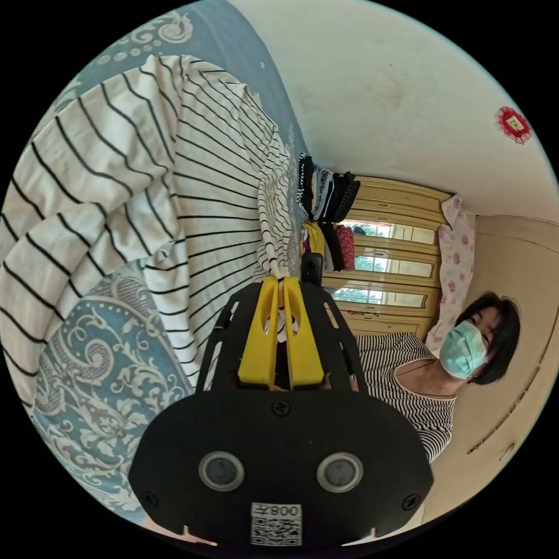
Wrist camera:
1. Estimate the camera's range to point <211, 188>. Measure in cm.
20.2
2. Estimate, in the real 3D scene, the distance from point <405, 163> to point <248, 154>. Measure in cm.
145.4
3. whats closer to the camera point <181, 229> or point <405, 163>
point <181, 229>
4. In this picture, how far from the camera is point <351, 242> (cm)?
126.9
